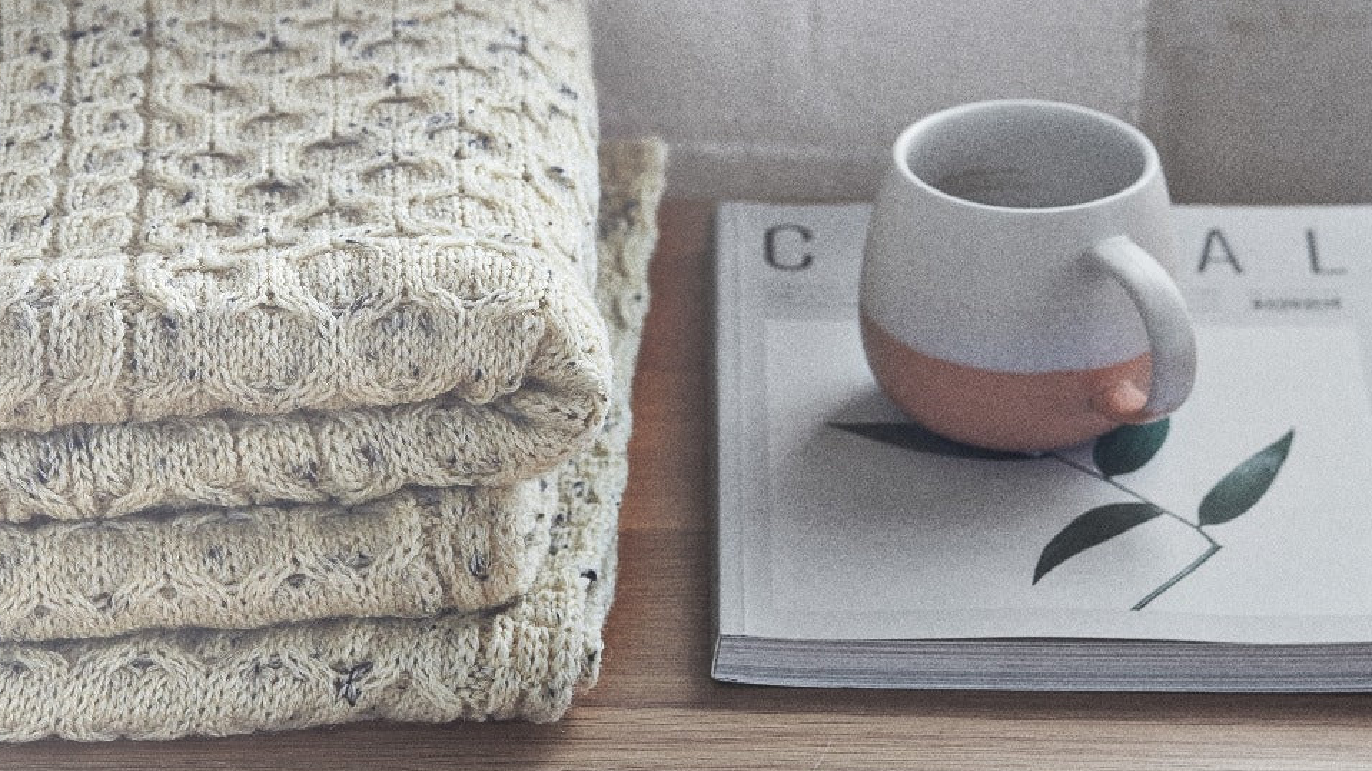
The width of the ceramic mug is 0.098 meters.
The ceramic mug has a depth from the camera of 0.949 meters.
